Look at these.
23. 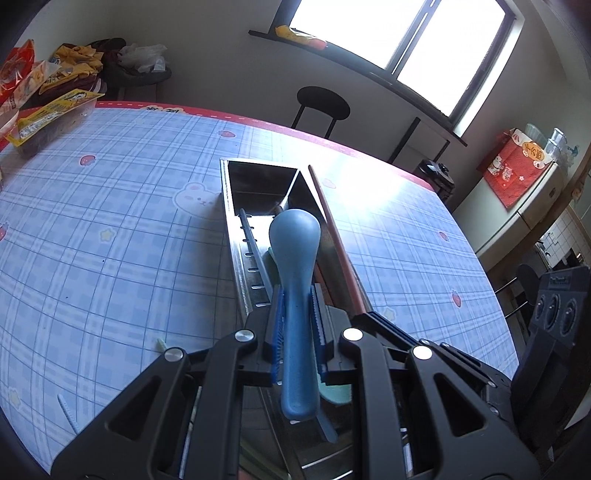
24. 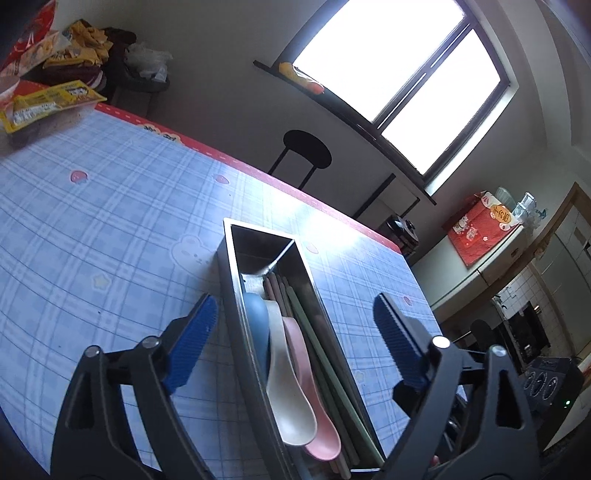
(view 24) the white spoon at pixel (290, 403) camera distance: 5.5 inches
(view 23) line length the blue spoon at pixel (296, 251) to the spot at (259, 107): 43.1 inches
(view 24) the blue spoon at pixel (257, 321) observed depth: 7.2 inches
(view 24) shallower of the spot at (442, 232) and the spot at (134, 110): The spot at (134, 110)
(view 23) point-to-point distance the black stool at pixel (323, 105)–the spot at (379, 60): 22.6 inches
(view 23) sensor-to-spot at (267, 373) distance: 2.5 inches
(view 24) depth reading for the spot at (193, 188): 11.5 inches
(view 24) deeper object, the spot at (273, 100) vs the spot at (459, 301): The spot at (459, 301)
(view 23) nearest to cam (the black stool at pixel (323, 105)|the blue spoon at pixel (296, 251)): The blue spoon
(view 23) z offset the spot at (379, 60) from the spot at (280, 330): 34.1 inches
